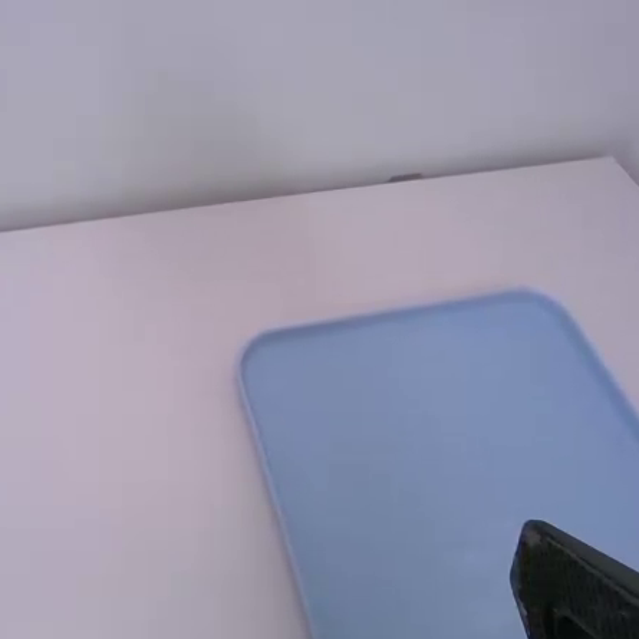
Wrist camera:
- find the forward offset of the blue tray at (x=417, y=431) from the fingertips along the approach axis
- About 251 mm, forward only.
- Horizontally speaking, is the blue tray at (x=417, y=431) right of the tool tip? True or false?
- True.
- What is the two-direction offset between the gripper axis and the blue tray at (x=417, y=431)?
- You'd move 119 mm to the right and 143 mm down.
